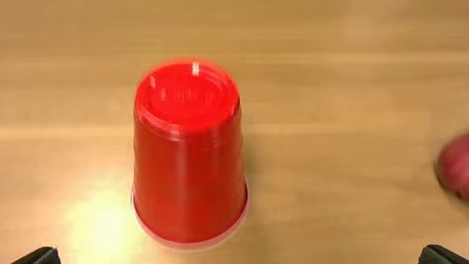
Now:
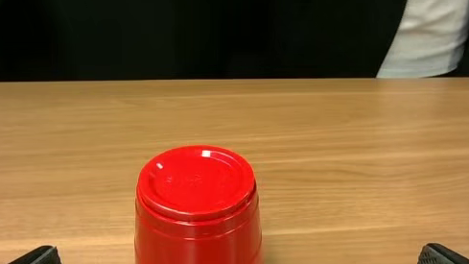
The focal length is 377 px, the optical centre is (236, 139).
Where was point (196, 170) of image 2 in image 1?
[186, 87]
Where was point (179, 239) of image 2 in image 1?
[172, 149]
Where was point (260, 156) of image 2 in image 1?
[249, 52]
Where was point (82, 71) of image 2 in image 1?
out of view
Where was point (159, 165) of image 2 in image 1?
[154, 80]
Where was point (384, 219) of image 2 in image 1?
[355, 121]
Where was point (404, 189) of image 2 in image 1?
[379, 93]
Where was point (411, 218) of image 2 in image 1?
[380, 121]
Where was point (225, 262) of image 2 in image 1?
[210, 166]
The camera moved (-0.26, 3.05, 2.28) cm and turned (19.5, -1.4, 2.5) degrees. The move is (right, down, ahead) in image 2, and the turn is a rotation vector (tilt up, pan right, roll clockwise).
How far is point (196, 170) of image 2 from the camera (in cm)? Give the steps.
In image 1: (186, 87)
Lens distortion: small
With the camera's turn undone = (186, 87) rotated by (-19.5, 1.4, -2.5) degrees = (195, 219)
Disparity in y = 219 - 170 = 49 px
Pixels from centre = 219 - 139 = 80 px
Depth = (focal length * move down - pixels from centre * move ahead) / disparity = (377 * 3.05 - 80 * 2.28) / 49 = (1149.85 - 182.4) / 49 = 967.45 / 49 = 19.7 cm
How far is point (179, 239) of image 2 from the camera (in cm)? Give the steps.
In image 1: (172, 149)
Lens distortion: small
With the camera's turn undone = (172, 149) rotated by (-19.5, 1.4, -2.5) degrees = (181, 286)
Disparity in y = 286 - 239 = 47 px
Pixels from centre = 286 - 139 = 147 px
Depth = (focal length * move down - pixels from centre * move ahead) / disparity = (377 * 3.05 - 147 * 2.28) / 47 = (1149.85 - 335.16) / 47 = 814.69 / 47 = 17.3 cm
